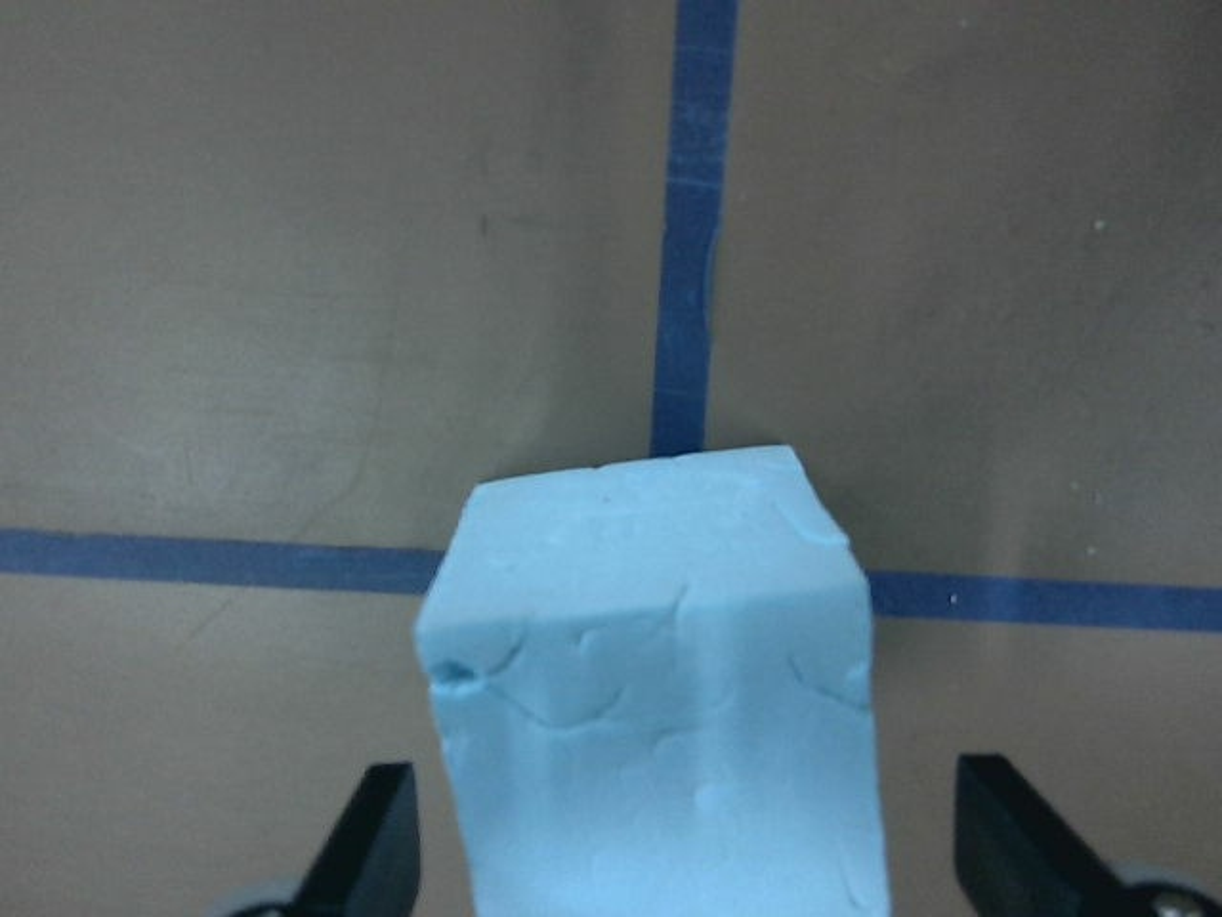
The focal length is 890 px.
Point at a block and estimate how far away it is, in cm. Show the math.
Location: (642, 631)
Endpoints: (432, 704), (870, 677)
Size in the image = sqrt((870 - 432)^2 + (704 - 677)^2) = 439 px
Physical size: about 5.8 cm
Depth = focal length * physical size / size in the image = 890 * 5.8 / 439 = 11.8 cm
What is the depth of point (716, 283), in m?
0.160
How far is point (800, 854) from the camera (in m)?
0.124
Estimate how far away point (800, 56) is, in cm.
14.8
